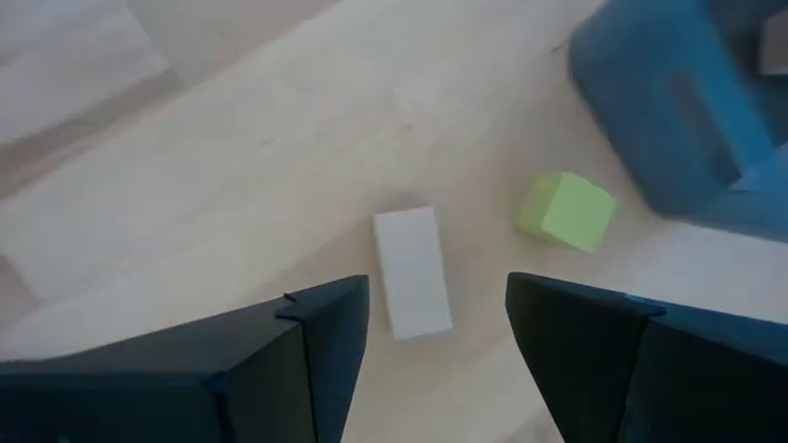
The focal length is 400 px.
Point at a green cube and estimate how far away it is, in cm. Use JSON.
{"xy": [565, 209], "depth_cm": 18.5}
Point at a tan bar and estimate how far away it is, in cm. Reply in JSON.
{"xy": [415, 271], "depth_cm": 19.2}
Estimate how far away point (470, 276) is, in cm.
20.5
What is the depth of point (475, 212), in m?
0.203
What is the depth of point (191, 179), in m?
0.178
